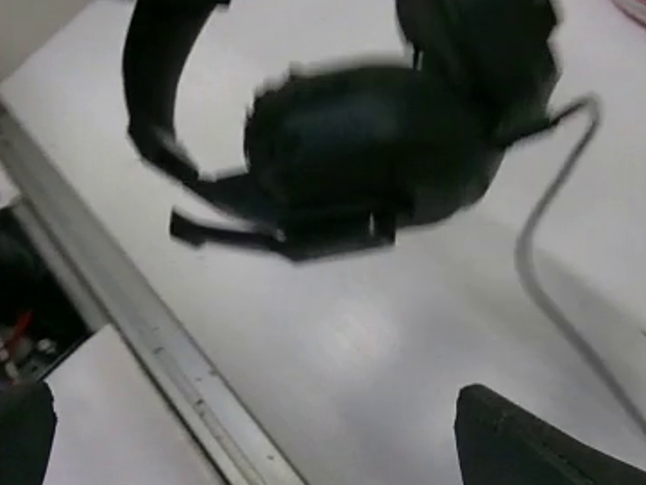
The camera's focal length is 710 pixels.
1. What's the 3D distance the point at (x=192, y=172) to the point at (x=158, y=398)? Round it. Don't use digits.
Twenty-four centimetres.
2. Estimate the real-world distance between the point at (x=417, y=403) and the point at (x=609, y=405). Round it. Don't use digits.
Eleven centimetres.
3. How much deeper does the point at (x=228, y=292) sit in the image than the point at (x=417, y=403)? Round it. Don't use digits.
Nine centimetres.
4. distance camera the point at (x=192, y=172)
Round it. Don't use digits.
Thirty-one centimetres.
5. depth of the point at (x=614, y=478)
Round it. Don't use digits.
Nine centimetres.
6. Quick one: depth of the point at (x=609, y=405)? Round it. Don't use digits.
Forty centimetres.
7. Can you see whether the point at (x=158, y=398) or the point at (x=586, y=374) is farther from the camera?
The point at (x=158, y=398).
